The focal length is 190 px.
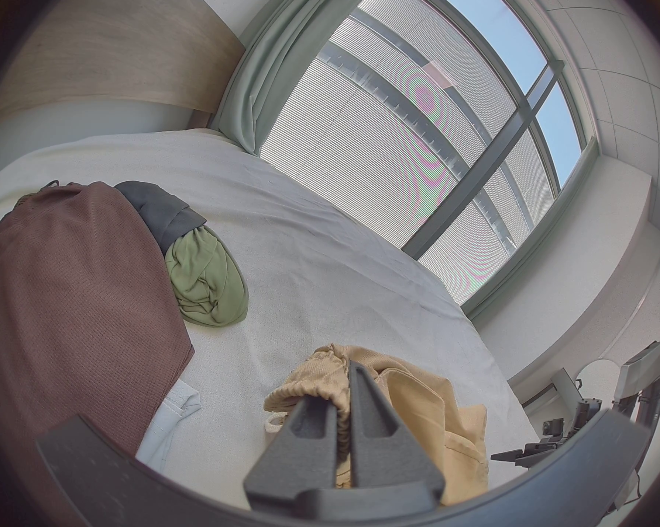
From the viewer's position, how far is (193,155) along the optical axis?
46.6 centimetres

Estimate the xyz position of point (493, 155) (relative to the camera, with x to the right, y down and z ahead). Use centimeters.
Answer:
(120.4, -81.1, 101.5)

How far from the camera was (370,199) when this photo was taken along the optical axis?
1263 mm

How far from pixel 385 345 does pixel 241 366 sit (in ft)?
0.91

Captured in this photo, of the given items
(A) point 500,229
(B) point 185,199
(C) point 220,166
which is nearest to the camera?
(B) point 185,199

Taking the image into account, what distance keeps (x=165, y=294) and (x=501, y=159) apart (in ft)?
6.01

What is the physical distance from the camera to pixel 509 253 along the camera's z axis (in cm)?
150.2

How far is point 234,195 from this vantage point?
1.451ft

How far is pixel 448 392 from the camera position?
21.4cm

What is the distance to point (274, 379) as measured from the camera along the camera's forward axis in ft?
0.64

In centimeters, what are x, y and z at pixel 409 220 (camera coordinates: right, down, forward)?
(61.6, -33.8, 139.1)

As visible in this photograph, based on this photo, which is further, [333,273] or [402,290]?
[402,290]

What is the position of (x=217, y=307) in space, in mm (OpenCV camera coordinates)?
(-130, 50, 200)

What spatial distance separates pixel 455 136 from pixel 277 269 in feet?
4.94

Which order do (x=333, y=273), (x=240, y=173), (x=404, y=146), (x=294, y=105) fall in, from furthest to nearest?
1. (x=404, y=146)
2. (x=294, y=105)
3. (x=240, y=173)
4. (x=333, y=273)

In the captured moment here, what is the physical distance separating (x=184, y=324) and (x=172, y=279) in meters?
0.05

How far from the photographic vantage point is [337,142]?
102.6cm

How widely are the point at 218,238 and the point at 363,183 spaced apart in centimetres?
111.3

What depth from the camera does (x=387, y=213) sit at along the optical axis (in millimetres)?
1336

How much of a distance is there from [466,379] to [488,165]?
1.44 metres

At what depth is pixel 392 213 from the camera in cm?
134.6

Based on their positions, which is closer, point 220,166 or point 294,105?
point 220,166

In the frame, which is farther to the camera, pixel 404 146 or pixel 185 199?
pixel 404 146
